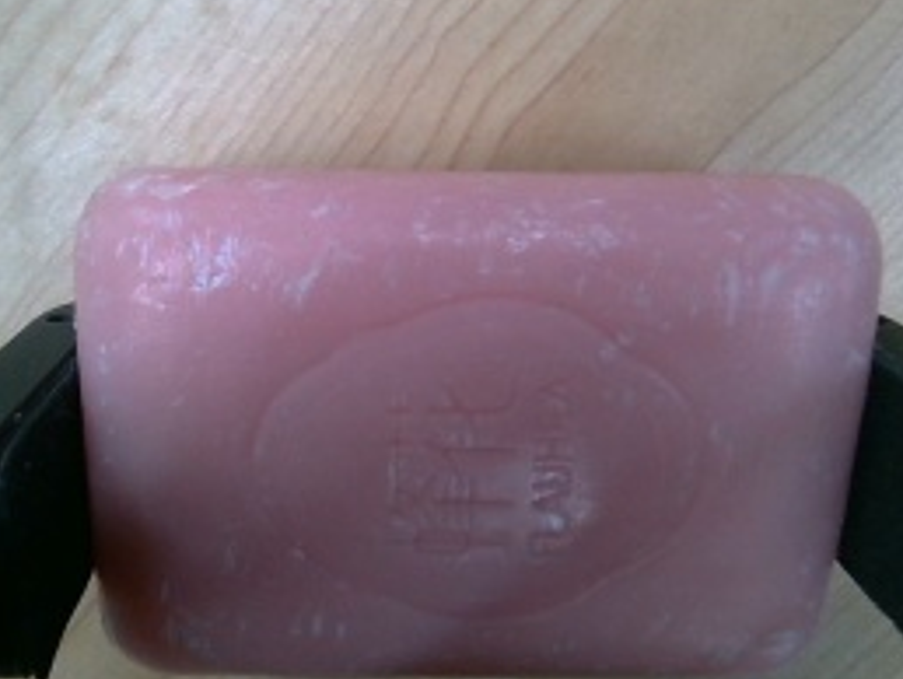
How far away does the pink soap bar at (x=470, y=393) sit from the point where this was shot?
0.063 m.
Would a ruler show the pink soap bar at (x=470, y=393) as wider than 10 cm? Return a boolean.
False
